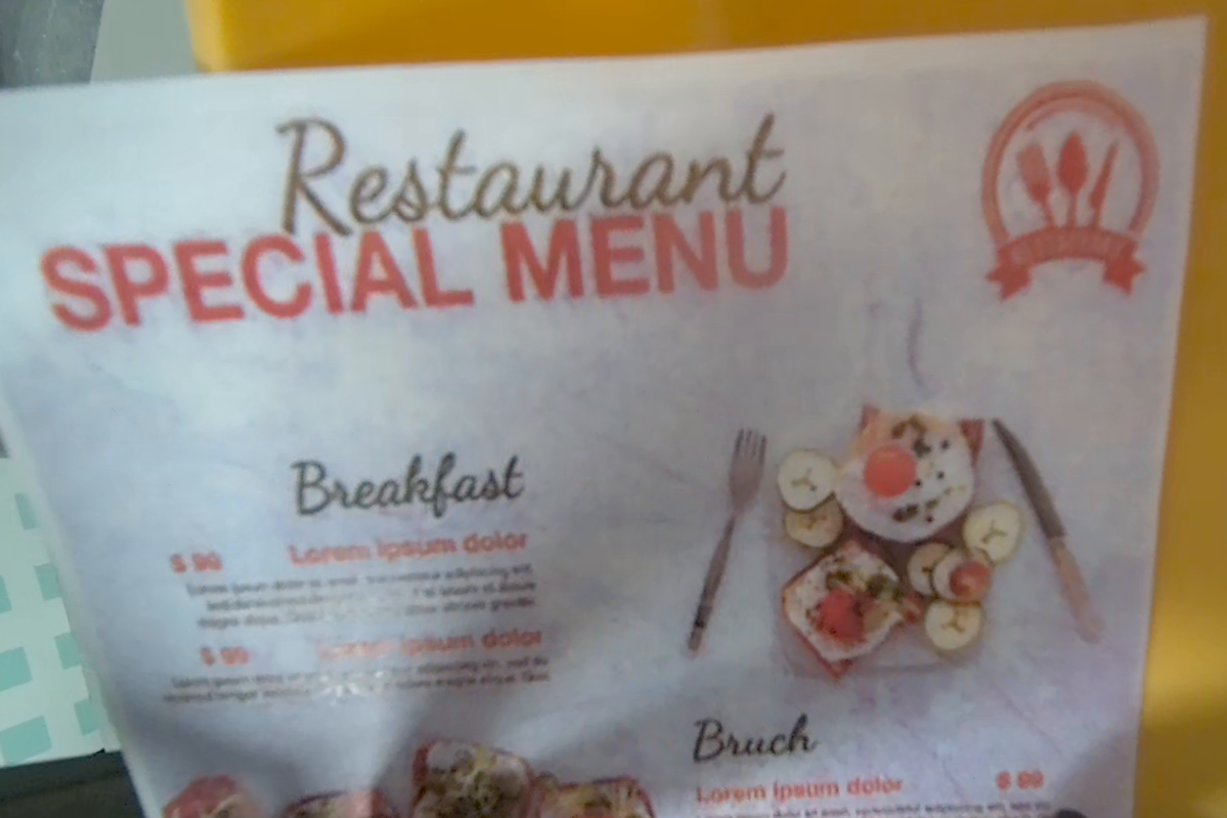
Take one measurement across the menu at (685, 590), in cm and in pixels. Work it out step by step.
Physical span: about 14.7 cm
Opposite edges: (76, 627), (1153, 563)
Apparent span = sqrt((1153 - 76)^2 + (627 - 563)^2) = 1079 px
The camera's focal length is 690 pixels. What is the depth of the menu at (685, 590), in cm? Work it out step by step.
Distance from the camera = focal length * physical span / apparent span = 690 * 14.7 / 1079 = 9.4 cm
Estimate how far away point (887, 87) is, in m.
0.08
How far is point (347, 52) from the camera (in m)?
0.08
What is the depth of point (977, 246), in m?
0.08
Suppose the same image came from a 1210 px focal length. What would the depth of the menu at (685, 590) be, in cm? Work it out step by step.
Distance from the camera = focal length * physical span / apparent span = 1210 * 14.7 / 1079 = 16.5 cm
